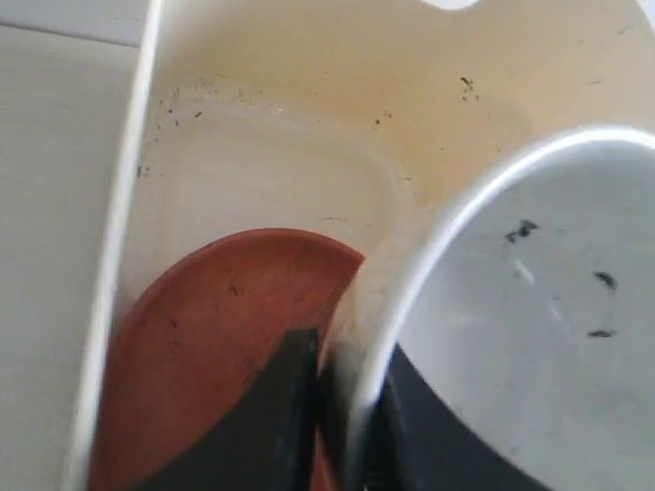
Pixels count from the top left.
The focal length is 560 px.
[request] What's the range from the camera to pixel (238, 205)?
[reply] 259 millimeters.
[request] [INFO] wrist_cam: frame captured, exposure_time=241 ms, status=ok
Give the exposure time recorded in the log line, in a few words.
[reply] 241 ms
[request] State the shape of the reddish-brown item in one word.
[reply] Round
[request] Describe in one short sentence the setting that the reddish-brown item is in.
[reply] It is inside a pale cream tub with small dark specks on its inner surface.
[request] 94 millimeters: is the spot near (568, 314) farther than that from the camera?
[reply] Yes.
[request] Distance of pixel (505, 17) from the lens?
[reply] 223 millimeters.
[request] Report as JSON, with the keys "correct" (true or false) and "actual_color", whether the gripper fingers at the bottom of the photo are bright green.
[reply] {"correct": false, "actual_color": "black"}
